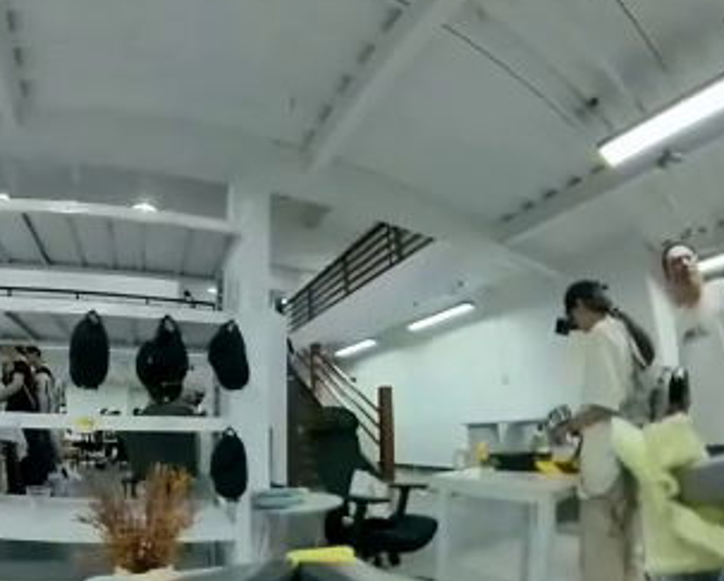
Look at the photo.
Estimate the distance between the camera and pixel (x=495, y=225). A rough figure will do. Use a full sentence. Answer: The distance from the camera to pixel (x=495, y=225) comes out to 356 centimetres.
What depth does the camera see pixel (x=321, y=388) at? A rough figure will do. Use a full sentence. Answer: By my estimate, pixel (x=321, y=388) is 576 centimetres from the camera.
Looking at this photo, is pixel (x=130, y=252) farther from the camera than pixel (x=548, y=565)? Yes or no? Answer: yes
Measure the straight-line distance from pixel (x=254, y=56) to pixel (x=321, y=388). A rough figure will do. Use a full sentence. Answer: The distance separating pixel (x=254, y=56) and pixel (x=321, y=388) is roughly 490 centimetres.
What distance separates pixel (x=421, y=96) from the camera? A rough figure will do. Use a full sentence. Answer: Pixel (x=421, y=96) appears at a camera distance of 218 centimetres.
